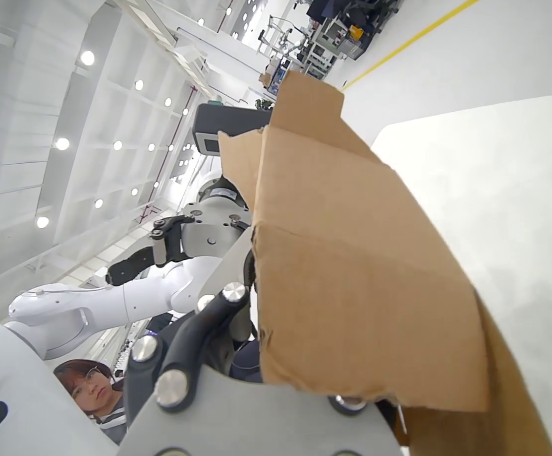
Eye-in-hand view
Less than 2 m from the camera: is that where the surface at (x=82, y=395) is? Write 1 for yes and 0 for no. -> 1
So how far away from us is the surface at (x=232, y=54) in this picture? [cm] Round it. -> Roughly 462 cm from the viewpoint.
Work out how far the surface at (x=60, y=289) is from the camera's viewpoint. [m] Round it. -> Around 0.45 m.
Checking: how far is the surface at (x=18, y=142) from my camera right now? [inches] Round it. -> It's 123 in away.
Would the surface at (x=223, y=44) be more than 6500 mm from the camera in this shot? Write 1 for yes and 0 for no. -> 0
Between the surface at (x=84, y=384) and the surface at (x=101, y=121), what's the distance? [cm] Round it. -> Close to 510 cm.
